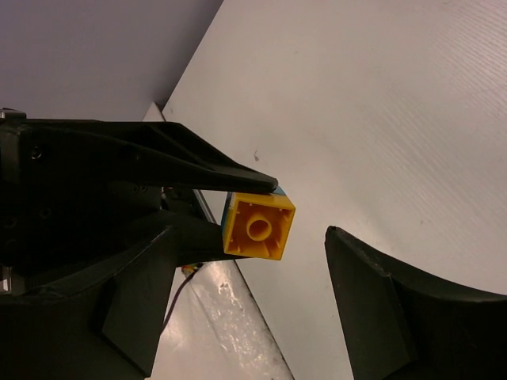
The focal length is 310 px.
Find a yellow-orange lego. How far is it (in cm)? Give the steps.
Location: (257, 221)
Endpoints: (254, 256), (260, 195)
Apparent size = √((260 − 254)² + (256 − 195)²) = 61 px
True size ≈ 3.3 cm
Depth = focal length × true size ÷ apparent size = 310 × 3.3 ÷ 61 = 16.8 cm
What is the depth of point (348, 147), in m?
0.380
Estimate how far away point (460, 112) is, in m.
0.301
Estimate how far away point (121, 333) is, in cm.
8.8
